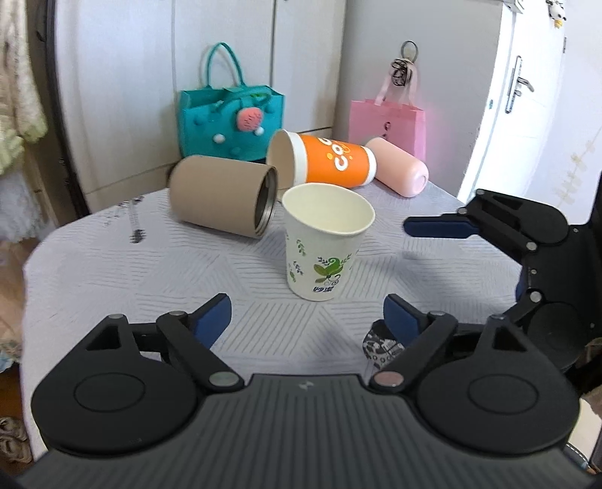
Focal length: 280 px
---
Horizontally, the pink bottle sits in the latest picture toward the right.
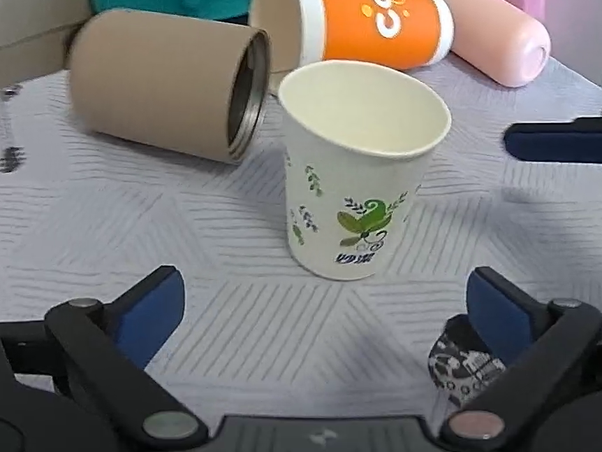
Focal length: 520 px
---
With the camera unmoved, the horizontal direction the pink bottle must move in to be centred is left.
